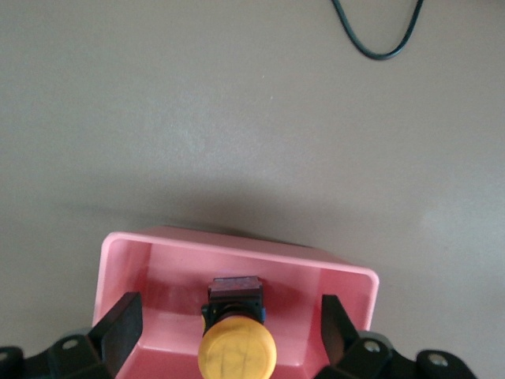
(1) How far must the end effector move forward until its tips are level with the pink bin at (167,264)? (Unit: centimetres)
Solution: About 5.8 cm.
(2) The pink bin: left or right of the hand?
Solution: That's left.
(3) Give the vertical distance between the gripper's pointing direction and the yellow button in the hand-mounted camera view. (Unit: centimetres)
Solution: Moving 1.4 cm down aligns it.
